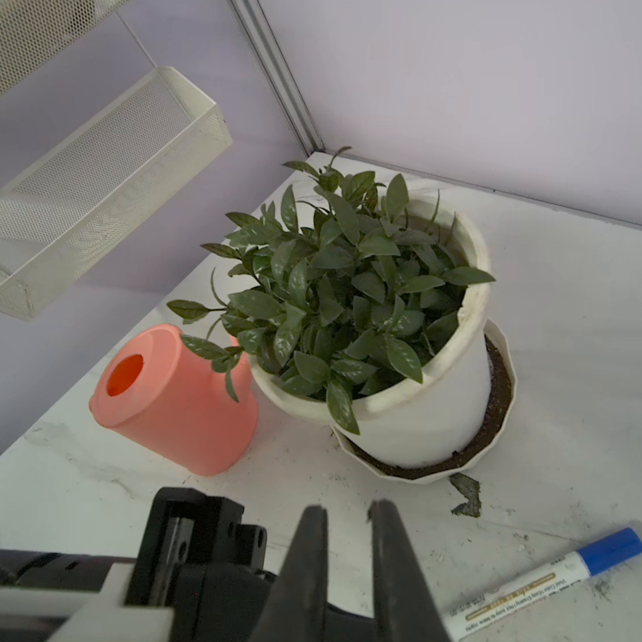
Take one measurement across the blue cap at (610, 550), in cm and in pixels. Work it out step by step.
Real span: about 3.4 cm
Edges: (584, 563), (638, 537)
Apparent span = sqrt((638 - 584)^2 + (563 - 537)^2) = 60 px
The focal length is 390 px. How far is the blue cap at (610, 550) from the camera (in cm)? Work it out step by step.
Distance from the camera = focal length * real span / apparent span = 390 * 3.4 / 60 = 22.1 cm
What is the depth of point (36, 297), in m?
0.441
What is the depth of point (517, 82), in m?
0.370
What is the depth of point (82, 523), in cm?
42.4
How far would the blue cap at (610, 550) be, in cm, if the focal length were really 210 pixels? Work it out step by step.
Distance from the camera = focal length * real span / apparent span = 210 * 3.4 / 60 = 11.9 cm
